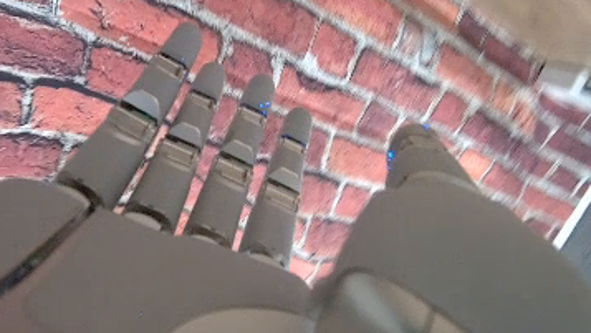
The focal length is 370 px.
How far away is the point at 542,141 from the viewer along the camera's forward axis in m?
1.03

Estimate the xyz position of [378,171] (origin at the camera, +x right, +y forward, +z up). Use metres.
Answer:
(0.162, 0.804, -0.008)

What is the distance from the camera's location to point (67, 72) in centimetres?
40.2

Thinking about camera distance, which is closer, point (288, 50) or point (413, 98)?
point (288, 50)

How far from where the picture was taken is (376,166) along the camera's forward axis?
0.80m

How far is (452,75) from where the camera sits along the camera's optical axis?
2.599 ft

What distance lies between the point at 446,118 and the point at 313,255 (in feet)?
1.26

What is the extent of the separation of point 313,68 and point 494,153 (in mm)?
574

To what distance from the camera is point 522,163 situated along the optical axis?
40.88 inches

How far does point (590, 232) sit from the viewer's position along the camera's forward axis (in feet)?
4.29

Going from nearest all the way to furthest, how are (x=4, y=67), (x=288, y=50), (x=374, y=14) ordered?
1. (x=4, y=67)
2. (x=288, y=50)
3. (x=374, y=14)

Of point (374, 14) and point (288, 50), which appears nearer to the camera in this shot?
point (288, 50)

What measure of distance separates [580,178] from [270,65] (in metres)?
1.09

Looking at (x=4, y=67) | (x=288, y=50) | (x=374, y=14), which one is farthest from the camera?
(x=374, y=14)

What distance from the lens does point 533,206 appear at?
1161 millimetres

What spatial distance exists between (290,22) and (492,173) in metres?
0.69

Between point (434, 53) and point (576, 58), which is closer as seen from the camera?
point (576, 58)

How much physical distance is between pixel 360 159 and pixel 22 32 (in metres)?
0.60

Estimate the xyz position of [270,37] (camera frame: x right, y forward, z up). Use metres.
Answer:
(-0.040, 0.538, 0.176)

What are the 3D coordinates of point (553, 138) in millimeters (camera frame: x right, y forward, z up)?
(628, 1050, 68)

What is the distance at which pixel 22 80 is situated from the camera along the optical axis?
0.39 meters

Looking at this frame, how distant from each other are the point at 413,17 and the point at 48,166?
2.063 ft

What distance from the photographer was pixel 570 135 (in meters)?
1.09
